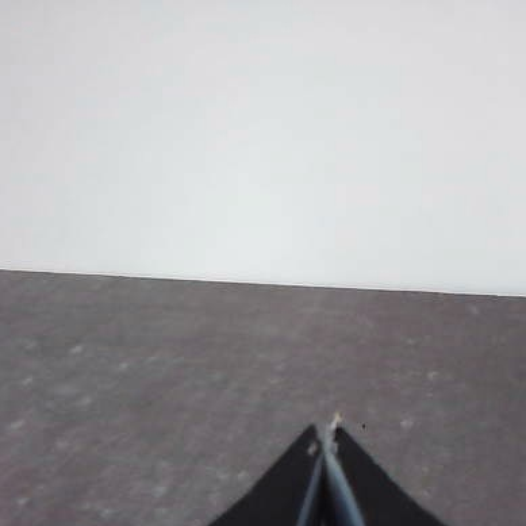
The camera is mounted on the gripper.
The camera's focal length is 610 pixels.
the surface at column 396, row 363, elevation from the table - 0.0 in
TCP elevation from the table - 11.2 in
